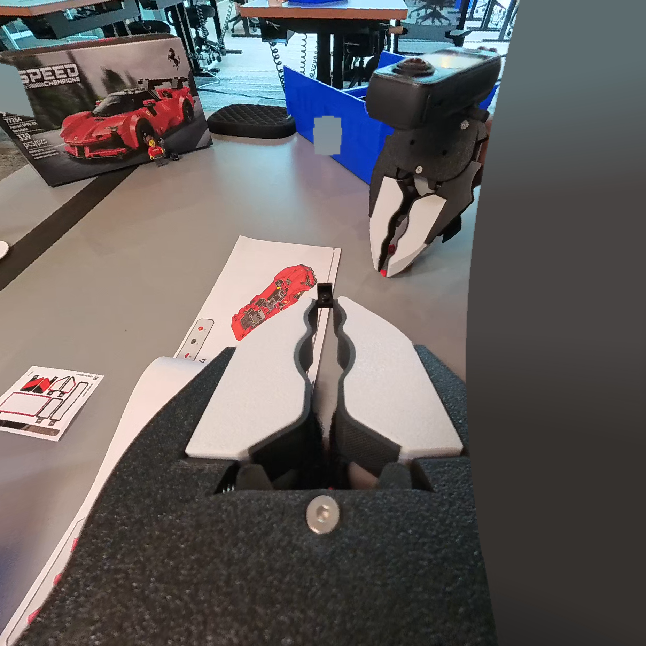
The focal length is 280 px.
**Question:** Which object lies further away from the lens, the sticker sheet located at (44, 401) or the manual located at (279, 274)?
**Answer:** The manual is more distant.

**Question:** how about the blue bin located at (337, 104), is it farther than 90 cm from the camera
**Answer:** No.

**Question:** Is distance camera to the grey table located at (134, 256) smaller than 20 cm?
**Answer:** No.

